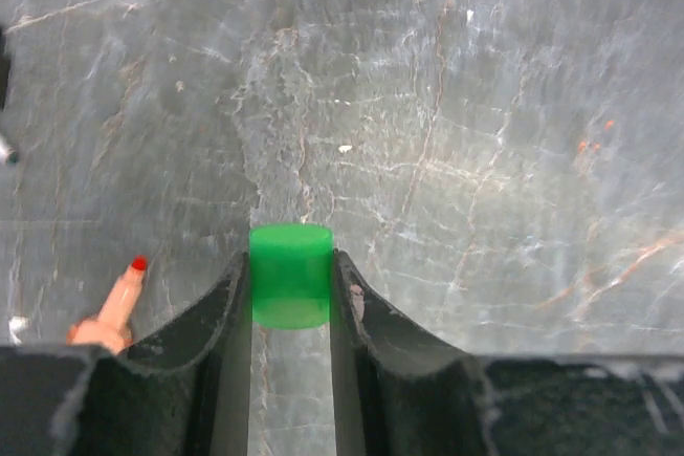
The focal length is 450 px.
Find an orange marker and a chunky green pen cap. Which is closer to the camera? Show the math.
Orange marker: pixel (102, 330), depth ≈ 18.1 cm
Chunky green pen cap: pixel (290, 246), depth ≈ 13.5 cm
Comparison: 13.5 < 18.1
Answer: chunky green pen cap
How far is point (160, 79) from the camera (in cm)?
19.0
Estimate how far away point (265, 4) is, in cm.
19.1
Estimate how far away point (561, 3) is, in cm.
19.8
